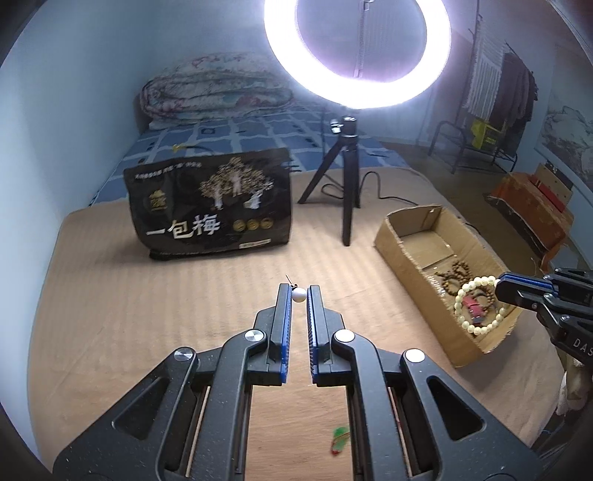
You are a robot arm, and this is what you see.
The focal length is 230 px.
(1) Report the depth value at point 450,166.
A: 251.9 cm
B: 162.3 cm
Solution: B: 162.3 cm
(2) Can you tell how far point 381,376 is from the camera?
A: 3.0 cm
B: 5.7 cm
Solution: B: 5.7 cm
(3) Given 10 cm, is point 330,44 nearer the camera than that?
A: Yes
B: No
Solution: B: No
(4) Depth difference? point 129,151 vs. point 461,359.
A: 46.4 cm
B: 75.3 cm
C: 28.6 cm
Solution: A: 46.4 cm
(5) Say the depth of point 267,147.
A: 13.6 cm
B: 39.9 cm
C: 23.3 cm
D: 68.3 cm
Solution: D: 68.3 cm
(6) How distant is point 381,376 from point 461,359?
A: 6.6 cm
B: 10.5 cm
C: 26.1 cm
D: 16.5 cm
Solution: C: 26.1 cm
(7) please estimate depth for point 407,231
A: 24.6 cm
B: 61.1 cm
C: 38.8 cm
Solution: C: 38.8 cm
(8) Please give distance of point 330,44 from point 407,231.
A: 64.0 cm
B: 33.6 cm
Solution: B: 33.6 cm
